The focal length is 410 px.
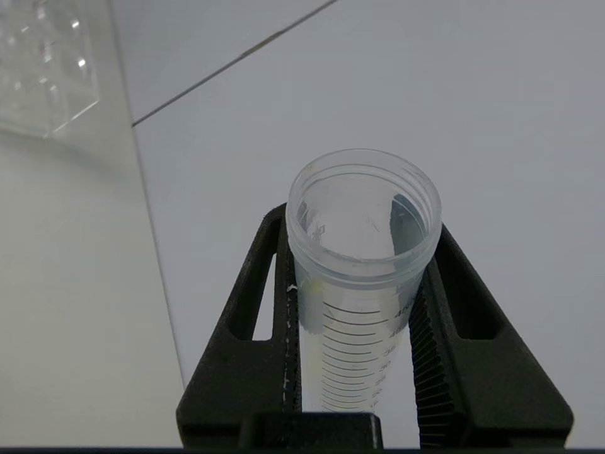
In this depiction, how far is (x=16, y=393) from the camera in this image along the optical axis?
0.899 ft

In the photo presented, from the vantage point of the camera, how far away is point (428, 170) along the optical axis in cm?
30.0

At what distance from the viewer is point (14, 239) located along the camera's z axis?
12.18 inches

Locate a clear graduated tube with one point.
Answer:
(363, 251)

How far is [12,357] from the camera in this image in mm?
279

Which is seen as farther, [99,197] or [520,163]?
[99,197]

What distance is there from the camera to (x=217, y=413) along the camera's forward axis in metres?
0.090

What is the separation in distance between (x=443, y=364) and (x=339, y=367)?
0.064 metres

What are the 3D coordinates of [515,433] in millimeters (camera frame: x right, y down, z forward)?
(46, 44, 85)

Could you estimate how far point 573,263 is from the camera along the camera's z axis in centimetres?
25.4

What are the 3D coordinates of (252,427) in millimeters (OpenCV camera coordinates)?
(-10, 42, 85)

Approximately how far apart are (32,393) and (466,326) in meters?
0.295

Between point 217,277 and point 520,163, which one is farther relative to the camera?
point 217,277

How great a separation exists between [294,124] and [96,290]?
0.220 meters

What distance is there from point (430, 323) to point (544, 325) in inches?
7.48

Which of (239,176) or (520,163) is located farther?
(239,176)

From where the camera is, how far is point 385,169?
15.2 cm

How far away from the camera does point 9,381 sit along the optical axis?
273 millimetres
